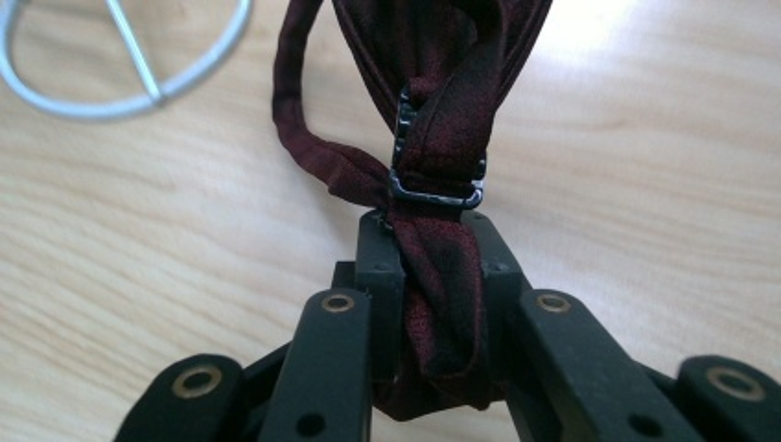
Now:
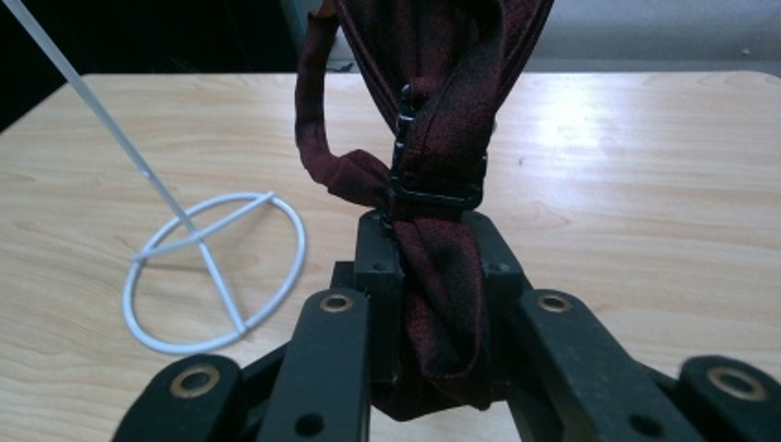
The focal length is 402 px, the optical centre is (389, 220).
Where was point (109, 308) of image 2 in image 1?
out of view
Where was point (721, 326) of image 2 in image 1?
[756, 161]
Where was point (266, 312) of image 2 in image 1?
[189, 80]
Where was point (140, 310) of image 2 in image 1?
[17, 56]
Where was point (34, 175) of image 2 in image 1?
out of view
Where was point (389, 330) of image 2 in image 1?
on the gripper
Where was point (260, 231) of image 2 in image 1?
out of view
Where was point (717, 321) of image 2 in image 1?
[753, 154]
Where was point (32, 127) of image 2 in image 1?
out of view
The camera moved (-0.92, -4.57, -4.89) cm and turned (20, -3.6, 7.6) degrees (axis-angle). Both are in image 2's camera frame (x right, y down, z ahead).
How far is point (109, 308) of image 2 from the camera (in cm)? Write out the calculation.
Same point in image 1: out of view, so can't triangulate
Depth ≈ 28.6 cm
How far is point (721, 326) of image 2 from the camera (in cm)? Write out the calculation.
Same point in image 1: (756, 161)
Lens distortion: small
With the camera's turn undone = (756, 161) rotated by (-20, 3.6, -7.6) degrees = (798, 250)
Shift in x = 798 − 721 = 77 px
Pixels from centre = 798 − 389 = 409 px
Depth = (focal length × move right − pixels from centre × move ahead) / shift = (402 × (-0.92) − 409 × (-4.89)) / 77 = (-369.84 − (-2000.01)) / 77 = 1630.17 / 77 = 21.2 cm
